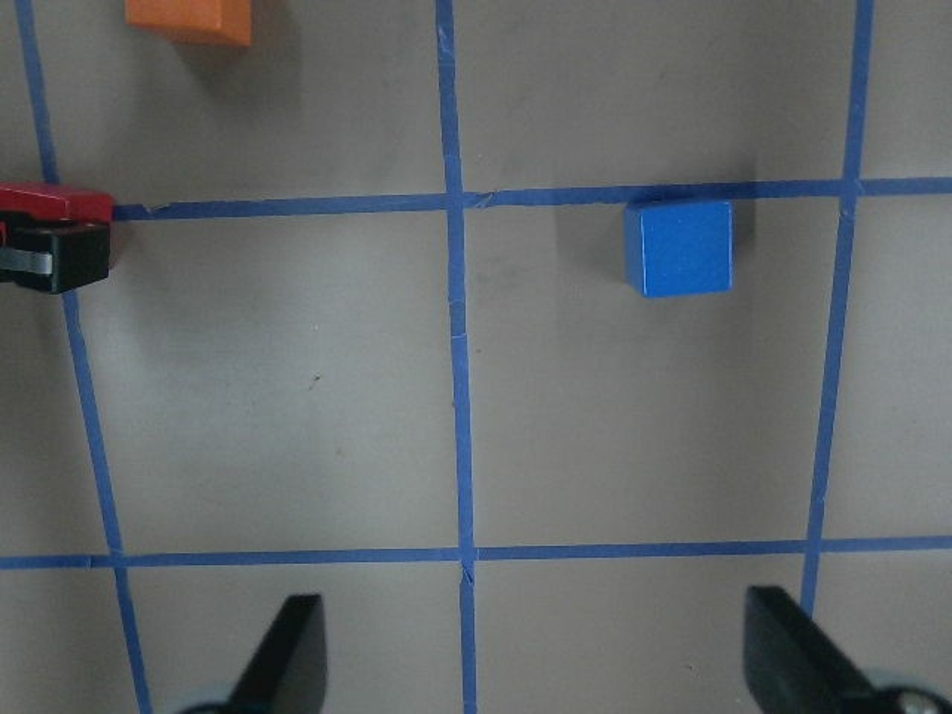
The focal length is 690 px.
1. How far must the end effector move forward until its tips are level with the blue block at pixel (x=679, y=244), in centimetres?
about 22.7 centimetres
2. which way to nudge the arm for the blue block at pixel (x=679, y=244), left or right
right
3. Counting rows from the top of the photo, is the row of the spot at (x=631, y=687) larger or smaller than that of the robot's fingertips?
larger
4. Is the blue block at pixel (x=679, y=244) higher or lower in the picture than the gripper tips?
higher
